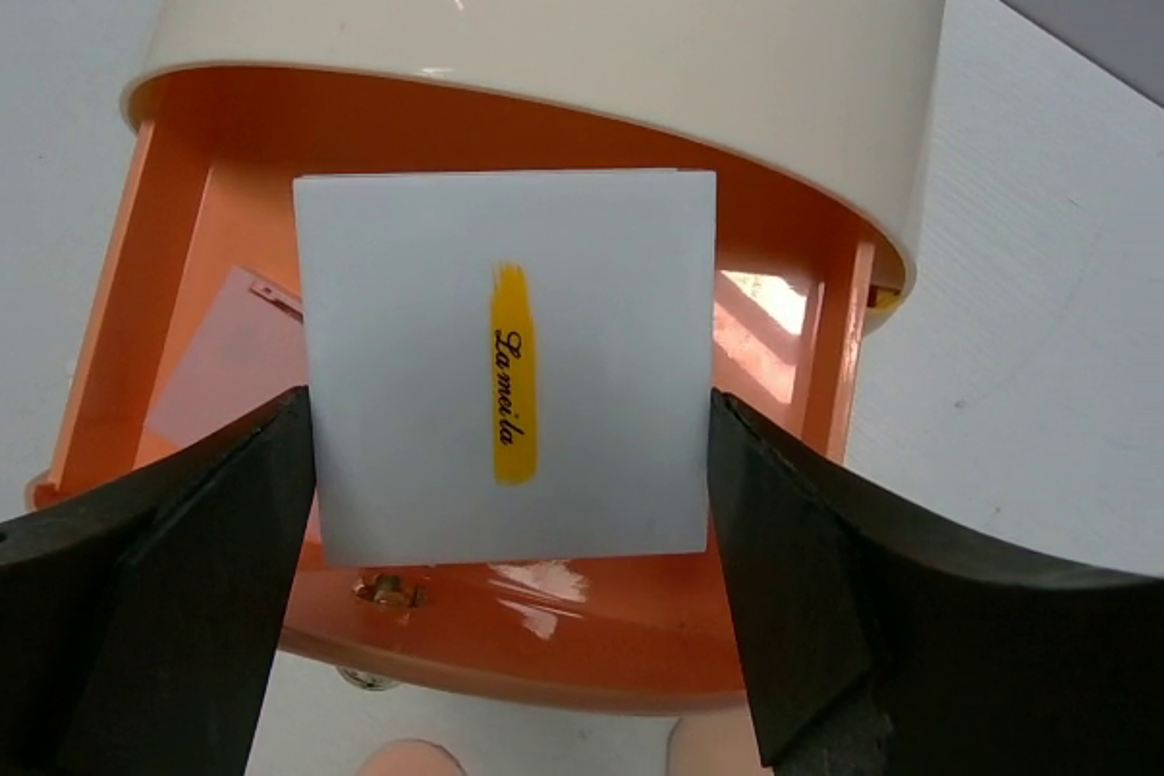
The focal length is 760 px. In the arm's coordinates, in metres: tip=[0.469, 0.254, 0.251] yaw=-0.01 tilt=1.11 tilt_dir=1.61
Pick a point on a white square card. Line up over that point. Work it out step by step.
White square card: pixel (510, 255)
Where the gripper would land: (514, 408)
Gap right in the image: about 0.002 m
Gap up in the image: about 0.024 m
Image right, in the arm's axes = (cos(yaw), sin(yaw)) = (cos(-0.01), sin(-0.01)) = (1.000, -0.010)
Image up, in the arm's axes = (-sin(yaw), cos(yaw)) = (0.010, 1.000)
Move = gap right * image right + gap up * image up = 0.002 * (1.000, -0.010) + 0.024 * (0.010, 1.000) = (0.002, 0.024) m
Goal = tip + move = (0.469, 0.254) + (0.002, 0.024) = (0.471, 0.278) m
Distance to move = sqrt(0.002^2 + 0.024^2) = 0.024 m
Lined up before the move (within 0.02 m)? 0.024 >= 0.02, so no
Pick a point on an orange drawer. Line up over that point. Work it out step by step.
Orange drawer: pixel (161, 294)
Where the gripper would land: (514, 408)
Gap right in the image: about -0.109 m
Gap up in the image: about 0.038 m
Image right, in the arm's axes = (cos(yaw), sin(yaw)) = (cos(-0.01), sin(-0.01)) = (1.000, -0.010)
Image up, in the arm's axes = (-sin(yaw), cos(yaw)) = (0.010, 1.000)
Move = gap right * image right + gap up * image up = -0.109 * (1.000, -0.010) + 0.038 * (0.010, 1.000) = (-0.109, 0.039) m
Goal = tip + move = (0.469, 0.254) + (-0.109, 0.039) = (0.360, 0.293) m
Distance to move = sqrt((-0.109)^2 + 0.039^2) = 0.116 m
Lined up before the move (within 0.02 m)? 0.116 >= 0.02, so no
